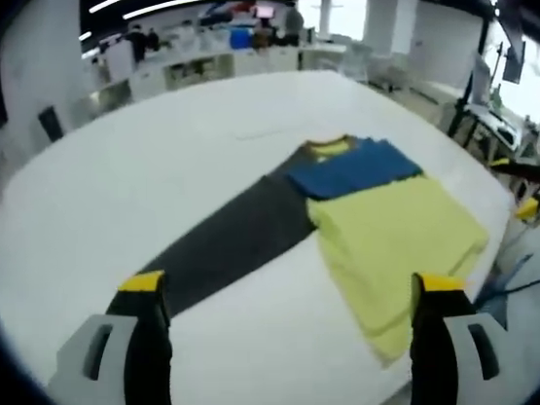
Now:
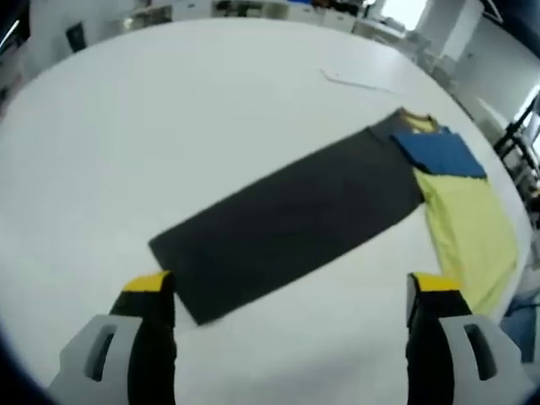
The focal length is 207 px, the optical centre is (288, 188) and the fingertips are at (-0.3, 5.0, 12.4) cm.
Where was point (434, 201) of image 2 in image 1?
[326, 225]
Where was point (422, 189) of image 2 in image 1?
[312, 217]
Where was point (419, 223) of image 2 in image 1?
[309, 250]
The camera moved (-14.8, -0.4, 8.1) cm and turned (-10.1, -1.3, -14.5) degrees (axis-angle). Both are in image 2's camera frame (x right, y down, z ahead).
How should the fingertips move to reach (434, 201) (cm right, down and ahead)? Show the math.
Match in image 1: (326, 225)
Lens distortion: too large to triangulate
Estimated depth ≈ 23.9 cm
Right of the camera ≈ 20.5 cm
Down from the camera ≈ 1.8 cm
From the fingertips = (right, down, depth) - fingertips = (20.5, 1.8, 23.9) - (-0.3, 5.0, 12.4) = (20.8, -3.2, 11.5) cm
If I closed now, would that point be between the fingertips? no
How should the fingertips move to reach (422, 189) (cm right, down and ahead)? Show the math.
Match in image 1: (312, 217)
Lens distortion: too large to triangulate
Estimated depth ≈ 24.8 cm
Right of the camera ≈ 18.9 cm
Down from the camera ≈ 0.2 cm
From the fingertips = (right, down, depth) - fingertips = (18.9, 0.2, 24.8) - (-0.3, 5.0, 12.4) = (19.2, -4.8, 12.4) cm
If I closed now, would that point be between the fingertips? no
